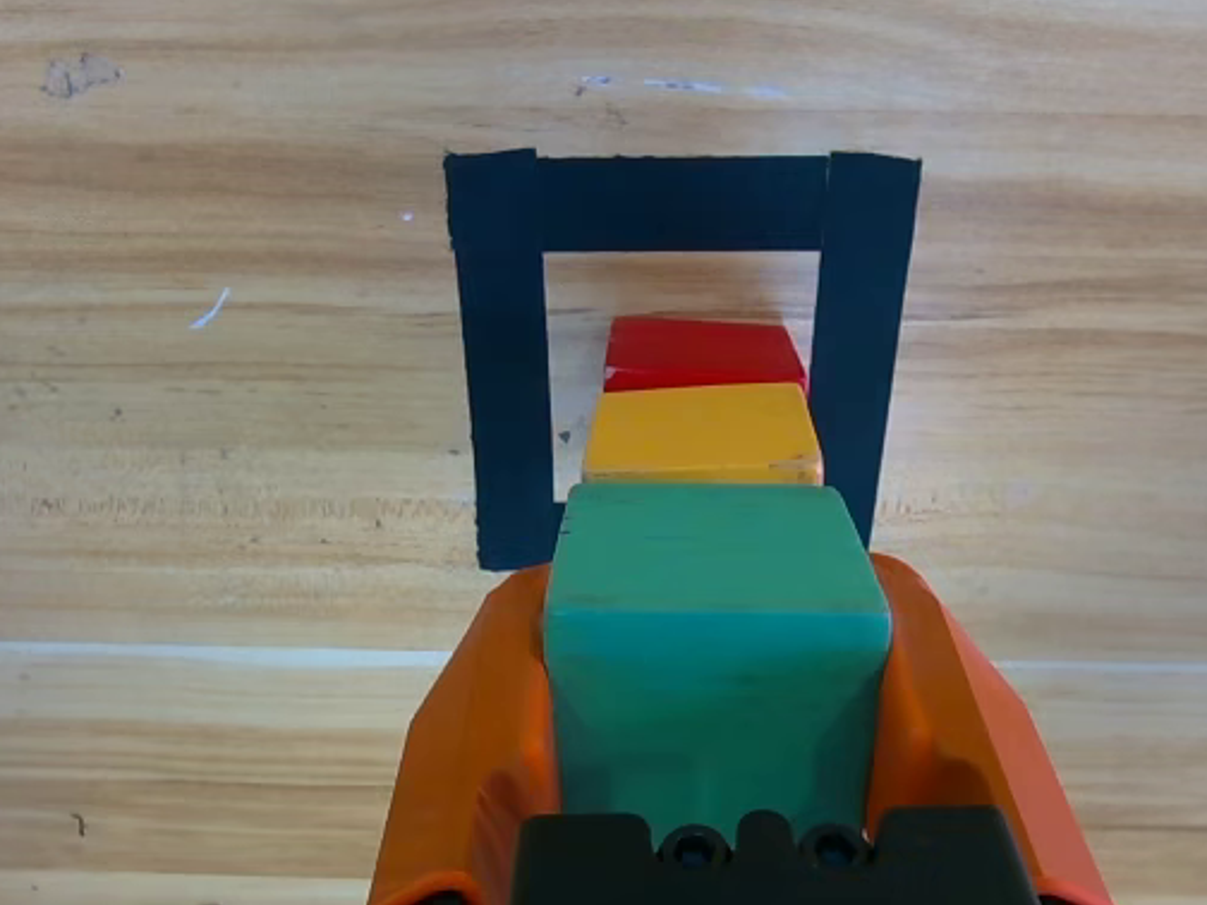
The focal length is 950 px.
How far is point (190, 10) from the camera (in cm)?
19.1
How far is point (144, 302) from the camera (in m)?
0.220
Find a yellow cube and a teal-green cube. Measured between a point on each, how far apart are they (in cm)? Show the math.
Yellow cube: at (731, 434), depth ≈ 15.9 cm
Teal-green cube: at (717, 618), depth ≈ 11.2 cm
Offset in the image plane ≈ 2.8 cm
Depth offset = 15.9 − 11.2 = 4.7 cm
Straight-line distance = √(offset in the image plane² + depth offset²) = √(2.8² + 4.7²) = 5.5 cm
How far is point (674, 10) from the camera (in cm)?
18.9
